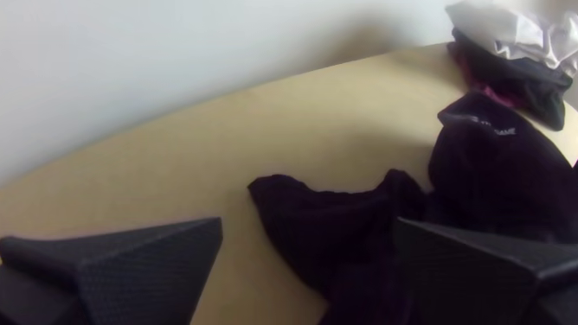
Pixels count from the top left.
pixel (220,177)-pixel (298,286) closer to camera ... Pixel (298,286)
pixel (349,205) depth value ... 25.0 cm
est. distance pixel (349,205) to pixel (59,78) ... 49.3 cm
distance camera to pixel (112,147) ... 37.7 cm
